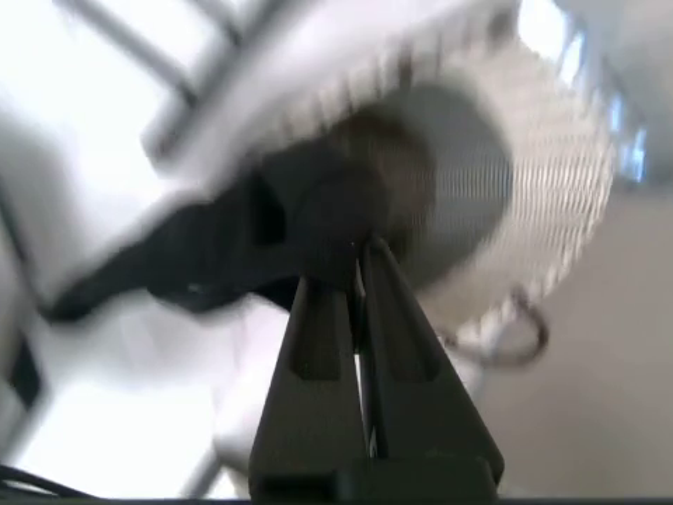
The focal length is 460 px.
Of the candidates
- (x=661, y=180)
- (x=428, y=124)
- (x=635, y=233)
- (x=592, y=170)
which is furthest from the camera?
(x=661, y=180)

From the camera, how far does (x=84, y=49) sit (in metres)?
0.69

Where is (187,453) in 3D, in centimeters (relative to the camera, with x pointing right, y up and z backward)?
(-28.2, -38.0, -83.7)

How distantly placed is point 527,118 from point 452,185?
20.8 centimetres

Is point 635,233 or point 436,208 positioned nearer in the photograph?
point 436,208

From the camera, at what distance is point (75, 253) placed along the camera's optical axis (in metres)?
0.71

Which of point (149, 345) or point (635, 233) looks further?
point (635, 233)

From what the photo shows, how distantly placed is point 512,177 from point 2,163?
79.5cm

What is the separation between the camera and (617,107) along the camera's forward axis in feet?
4.41

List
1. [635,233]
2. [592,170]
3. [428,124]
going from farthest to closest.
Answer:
1. [635,233]
2. [428,124]
3. [592,170]

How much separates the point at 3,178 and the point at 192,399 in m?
0.49

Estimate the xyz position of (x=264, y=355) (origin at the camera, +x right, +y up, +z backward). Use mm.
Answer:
(-143, -202, -888)

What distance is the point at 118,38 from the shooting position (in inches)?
28.08

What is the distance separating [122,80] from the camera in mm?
723

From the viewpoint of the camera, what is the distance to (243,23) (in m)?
0.81

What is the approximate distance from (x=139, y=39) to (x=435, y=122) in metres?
0.51

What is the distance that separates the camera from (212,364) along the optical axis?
841 mm

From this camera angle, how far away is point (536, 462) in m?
1.01

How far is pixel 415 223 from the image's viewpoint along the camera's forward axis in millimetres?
883

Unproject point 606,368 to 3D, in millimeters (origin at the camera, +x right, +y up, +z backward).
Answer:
(582, -250, -1014)

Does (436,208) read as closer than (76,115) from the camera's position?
No

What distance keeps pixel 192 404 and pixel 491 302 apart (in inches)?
22.34

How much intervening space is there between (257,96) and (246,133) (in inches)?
2.96
